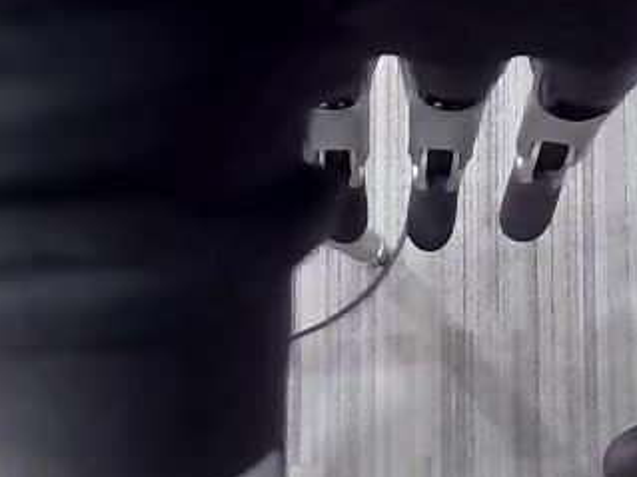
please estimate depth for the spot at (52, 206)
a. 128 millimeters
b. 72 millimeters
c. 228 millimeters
b
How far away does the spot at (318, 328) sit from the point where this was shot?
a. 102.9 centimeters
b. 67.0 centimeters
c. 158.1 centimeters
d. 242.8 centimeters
b
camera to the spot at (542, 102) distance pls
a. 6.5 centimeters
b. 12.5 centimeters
b
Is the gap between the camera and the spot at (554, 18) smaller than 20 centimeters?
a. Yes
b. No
a
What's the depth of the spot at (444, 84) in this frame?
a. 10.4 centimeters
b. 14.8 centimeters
a
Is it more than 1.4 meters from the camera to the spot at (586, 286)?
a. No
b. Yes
a
